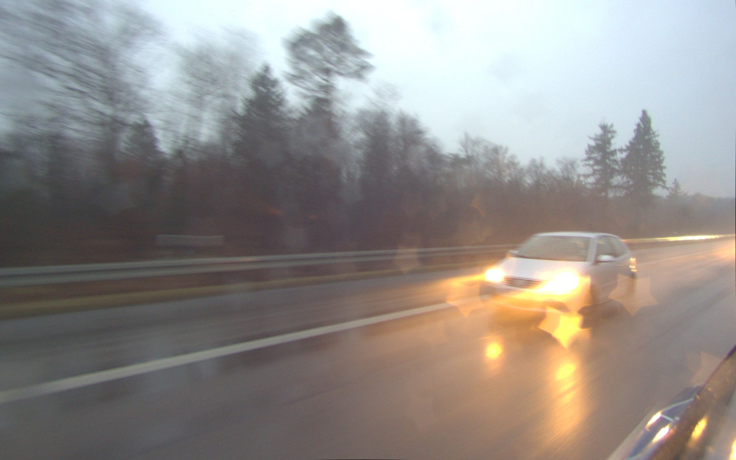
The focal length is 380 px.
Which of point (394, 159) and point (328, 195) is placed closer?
point (328, 195)

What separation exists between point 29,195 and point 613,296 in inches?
1214

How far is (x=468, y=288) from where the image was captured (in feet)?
30.9

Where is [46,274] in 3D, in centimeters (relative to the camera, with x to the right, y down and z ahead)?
(-580, 86, 697)

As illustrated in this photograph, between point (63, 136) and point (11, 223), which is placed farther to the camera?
point (63, 136)

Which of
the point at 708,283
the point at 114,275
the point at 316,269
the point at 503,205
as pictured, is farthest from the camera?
the point at 503,205

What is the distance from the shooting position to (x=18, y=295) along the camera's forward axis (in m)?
9.97

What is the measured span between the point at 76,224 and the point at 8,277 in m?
12.4

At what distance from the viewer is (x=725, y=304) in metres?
7.39

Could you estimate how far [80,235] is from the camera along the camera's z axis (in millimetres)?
17002

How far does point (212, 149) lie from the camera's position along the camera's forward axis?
3212 cm

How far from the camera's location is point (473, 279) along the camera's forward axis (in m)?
11.2

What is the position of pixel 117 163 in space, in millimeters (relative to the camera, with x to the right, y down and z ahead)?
(-19523, -4717, 30251)

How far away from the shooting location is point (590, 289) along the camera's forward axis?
6008 millimetres

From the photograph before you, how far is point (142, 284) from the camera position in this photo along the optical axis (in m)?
11.7

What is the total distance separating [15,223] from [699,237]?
211 feet

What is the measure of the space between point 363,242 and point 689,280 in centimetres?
2786

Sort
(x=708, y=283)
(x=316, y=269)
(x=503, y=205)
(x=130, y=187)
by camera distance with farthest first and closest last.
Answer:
(x=503, y=205), (x=130, y=187), (x=316, y=269), (x=708, y=283)

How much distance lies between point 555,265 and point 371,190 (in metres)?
30.5

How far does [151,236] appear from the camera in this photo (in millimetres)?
27715

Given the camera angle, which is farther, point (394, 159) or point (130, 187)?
point (394, 159)

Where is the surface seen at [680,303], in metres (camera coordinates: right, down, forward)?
(6.36, 1.49, 7.62)

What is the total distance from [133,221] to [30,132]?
7685mm
